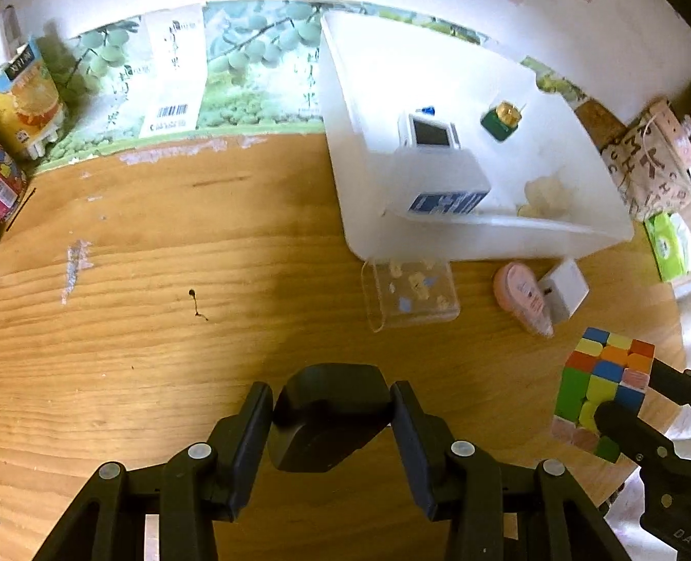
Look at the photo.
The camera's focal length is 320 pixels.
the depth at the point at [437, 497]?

62 millimeters, roughly.

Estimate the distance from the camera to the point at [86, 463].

138 millimeters from the camera.

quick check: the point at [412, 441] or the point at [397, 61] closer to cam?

That would be the point at [412, 441].

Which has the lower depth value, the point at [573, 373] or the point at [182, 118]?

Going with the point at [573, 373].

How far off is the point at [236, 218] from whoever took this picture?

It's about 226 millimeters away.

